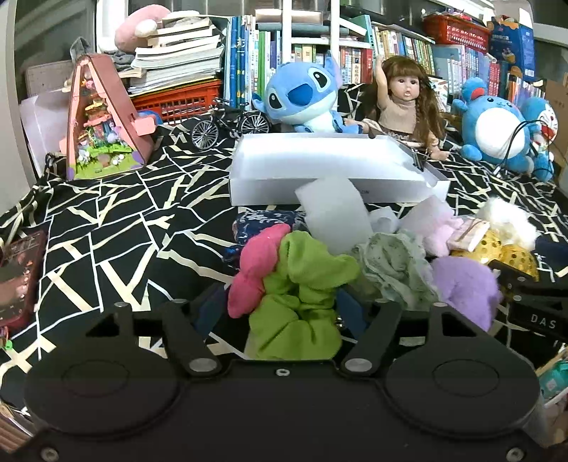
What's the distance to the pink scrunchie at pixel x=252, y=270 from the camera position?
6.3 inches
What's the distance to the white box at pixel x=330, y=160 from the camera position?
17.4 inches
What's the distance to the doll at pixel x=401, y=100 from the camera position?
19.8 inches
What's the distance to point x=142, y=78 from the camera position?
18.1 inches
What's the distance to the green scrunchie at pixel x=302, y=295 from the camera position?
6.2 inches
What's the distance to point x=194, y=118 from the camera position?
20.2 inches
